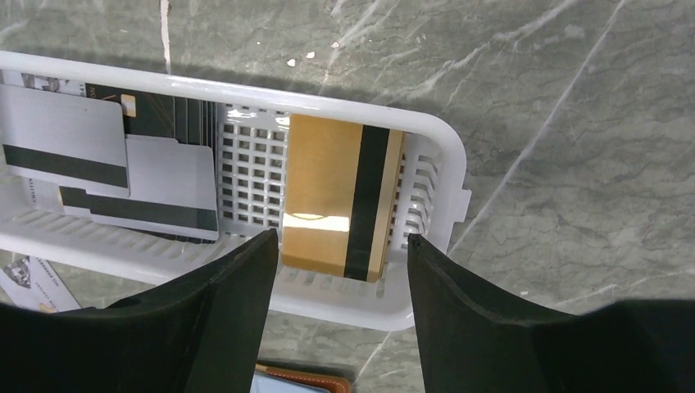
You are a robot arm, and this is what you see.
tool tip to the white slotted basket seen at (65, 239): 16cm.
